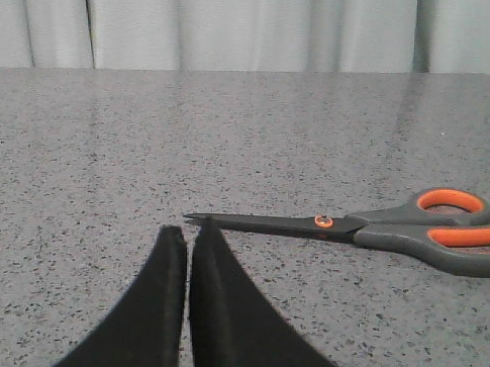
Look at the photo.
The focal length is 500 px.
For the fingertips to be even with the scissors, the arm must advance 157 mm.
The horizontal offset in the image from the tool tip to the scissors is 149 mm to the right.
